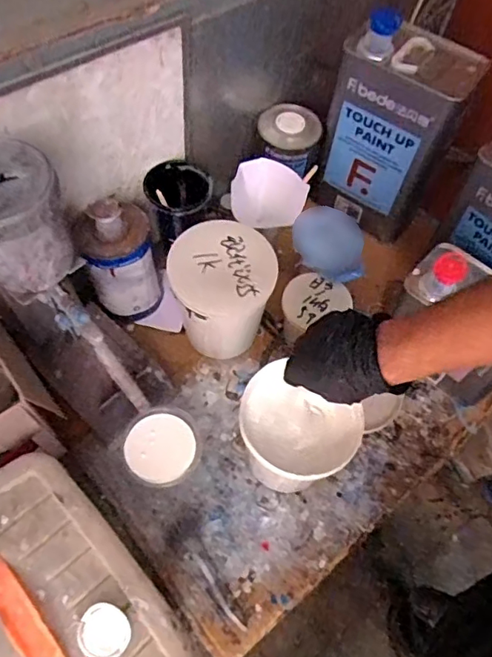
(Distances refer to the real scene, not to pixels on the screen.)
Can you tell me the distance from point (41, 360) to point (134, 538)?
268 millimetres

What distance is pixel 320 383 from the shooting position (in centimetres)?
51.5

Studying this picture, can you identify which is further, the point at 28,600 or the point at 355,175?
the point at 355,175

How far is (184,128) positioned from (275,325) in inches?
12.56

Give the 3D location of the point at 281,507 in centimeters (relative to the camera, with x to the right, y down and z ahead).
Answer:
(4.6, 23.3, 68.2)

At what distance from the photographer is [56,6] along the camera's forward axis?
546 millimetres

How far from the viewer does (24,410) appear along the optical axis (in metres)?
0.554

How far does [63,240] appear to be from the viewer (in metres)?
0.531

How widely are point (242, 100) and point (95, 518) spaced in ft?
2.164

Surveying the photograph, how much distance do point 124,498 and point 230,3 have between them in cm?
67.3

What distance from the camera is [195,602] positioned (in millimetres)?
626

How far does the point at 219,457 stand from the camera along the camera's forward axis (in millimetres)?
714

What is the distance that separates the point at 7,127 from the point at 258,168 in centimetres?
36.0

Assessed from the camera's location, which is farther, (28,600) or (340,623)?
(340,623)

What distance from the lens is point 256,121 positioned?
84.3cm

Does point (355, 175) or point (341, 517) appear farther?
point (355, 175)

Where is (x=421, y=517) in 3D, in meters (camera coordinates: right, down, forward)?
(0.426, 0.459, 1.269)

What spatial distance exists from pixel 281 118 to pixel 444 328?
0.575 meters

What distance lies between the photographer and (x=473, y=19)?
1.008 metres

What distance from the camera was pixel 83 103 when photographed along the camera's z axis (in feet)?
2.002

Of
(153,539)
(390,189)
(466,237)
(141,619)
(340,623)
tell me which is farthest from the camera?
(340,623)

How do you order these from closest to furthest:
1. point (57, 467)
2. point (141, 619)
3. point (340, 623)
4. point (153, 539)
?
point (141, 619)
point (57, 467)
point (153, 539)
point (340, 623)

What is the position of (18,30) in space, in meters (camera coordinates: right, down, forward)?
(-0.233, -0.304, 0.535)
